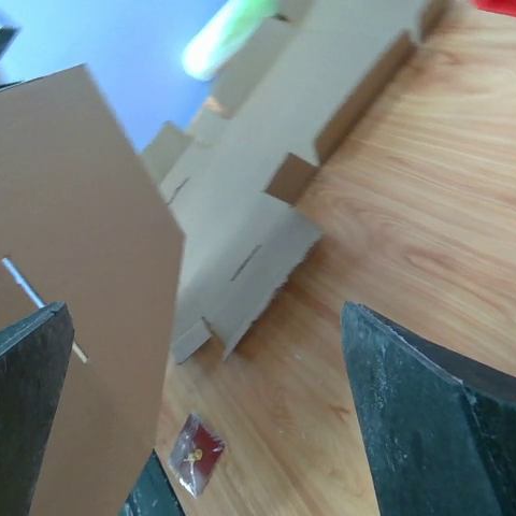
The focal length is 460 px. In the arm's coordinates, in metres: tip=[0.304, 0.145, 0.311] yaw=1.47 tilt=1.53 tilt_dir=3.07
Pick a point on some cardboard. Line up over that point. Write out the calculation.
Cardboard: at (3, 177)
Spot straight below the gripper: (481, 468)
Error right in the picture: about -0.094 m
Error up in the picture: about 0.097 m
Picture right, in the arm's axes = (cos(yaw), sin(yaw)) = (cos(1.47), sin(1.47)) = (0.101, 0.995)
Picture up, in the arm's axes = (-sin(yaw), cos(yaw)) = (-0.995, 0.101)
Move = error right * picture right + error up * picture up = -0.094 * (0.101, 0.995) + 0.097 * (-0.995, 0.101) = (-0.106, -0.084) m
New position = tip + move = (0.304, 0.145) + (-0.106, -0.084) = (0.198, 0.061) m
Distance to move = sqrt((-0.106)^2 + (-0.084)^2) = 0.135 m
Lined up to begin with (within 0.02 m)? 0.135 >= 0.02, so no
